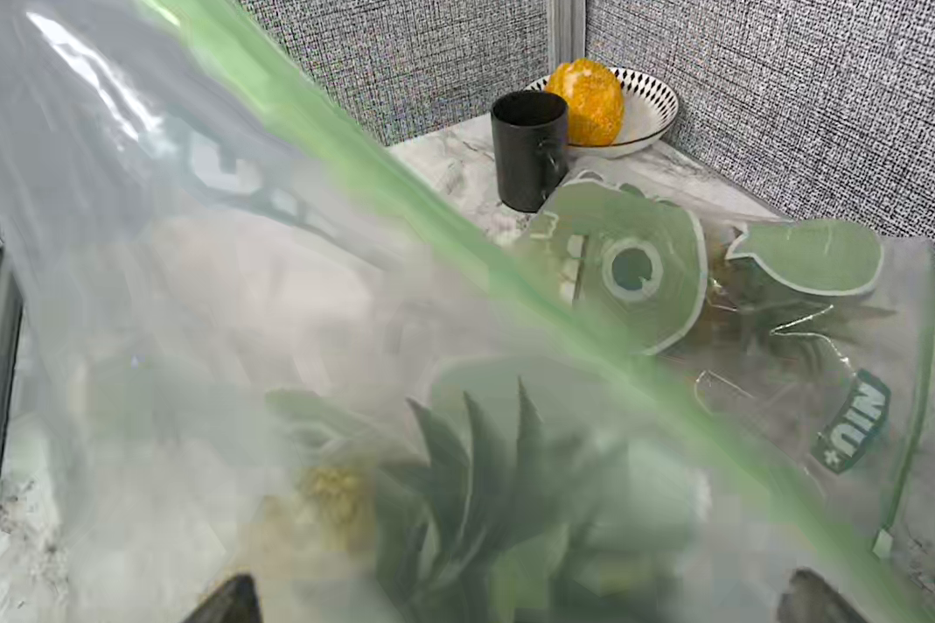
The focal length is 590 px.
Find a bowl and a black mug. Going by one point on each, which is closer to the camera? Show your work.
Bowl: pixel (652, 101), depth ≈ 77.1 cm
Black mug: pixel (529, 115), depth ≈ 64.2 cm
Compare the depths: 64.2 < 77.1
Answer: black mug
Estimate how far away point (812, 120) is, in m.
0.595
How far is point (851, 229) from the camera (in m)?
0.433
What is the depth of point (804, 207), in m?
0.635
